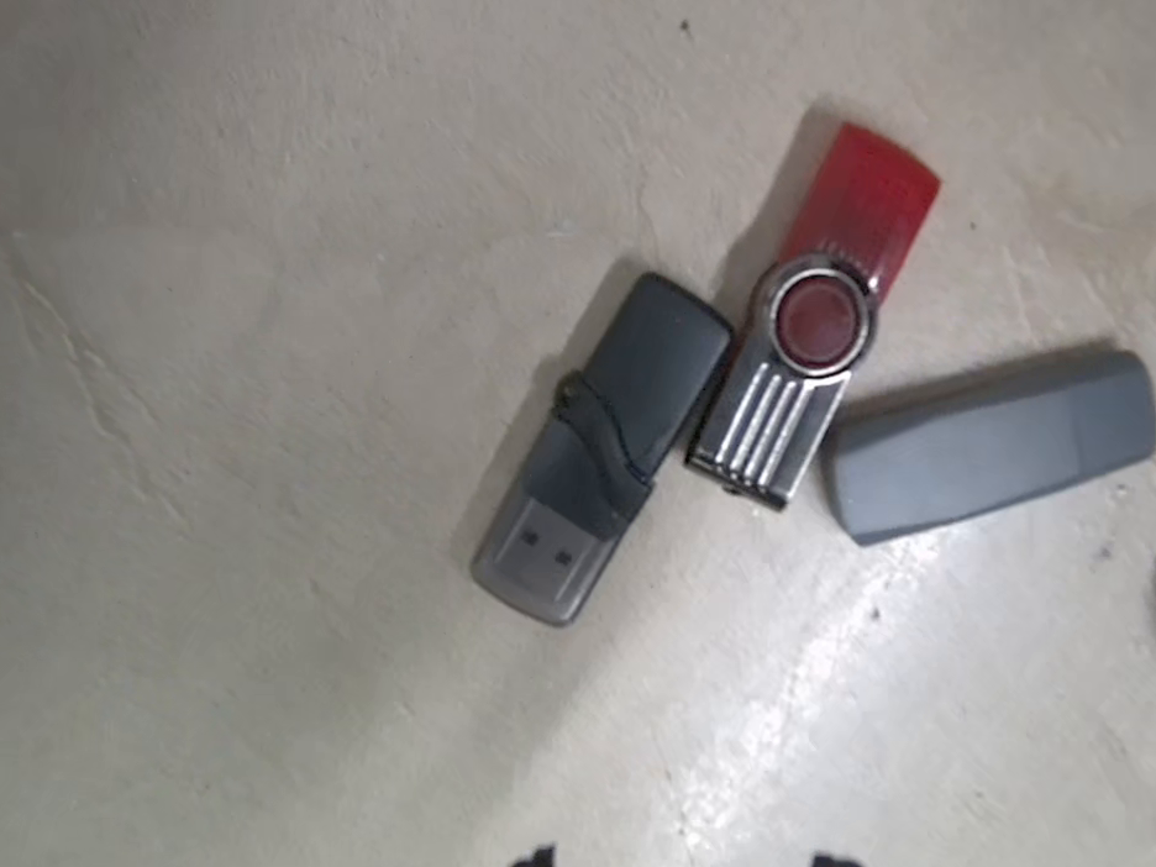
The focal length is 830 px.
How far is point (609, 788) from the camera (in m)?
0.141
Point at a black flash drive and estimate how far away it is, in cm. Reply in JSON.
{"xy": [626, 405], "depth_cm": 12.6}
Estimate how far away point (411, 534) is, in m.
0.130
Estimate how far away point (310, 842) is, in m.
0.138
